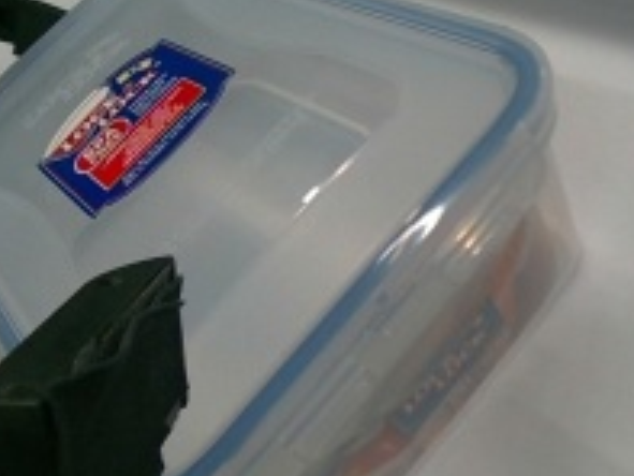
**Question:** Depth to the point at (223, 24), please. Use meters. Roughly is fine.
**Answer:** 0.20 meters.

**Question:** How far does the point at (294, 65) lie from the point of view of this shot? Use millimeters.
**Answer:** 173 millimeters.

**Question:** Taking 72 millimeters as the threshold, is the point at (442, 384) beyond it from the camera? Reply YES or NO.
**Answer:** YES.

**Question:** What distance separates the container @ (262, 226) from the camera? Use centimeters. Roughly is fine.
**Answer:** 15 centimeters.

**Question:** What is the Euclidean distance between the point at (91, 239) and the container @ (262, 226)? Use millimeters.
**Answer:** 50 millimeters.

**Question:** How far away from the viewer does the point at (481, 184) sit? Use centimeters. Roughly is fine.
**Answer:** 13 centimeters.

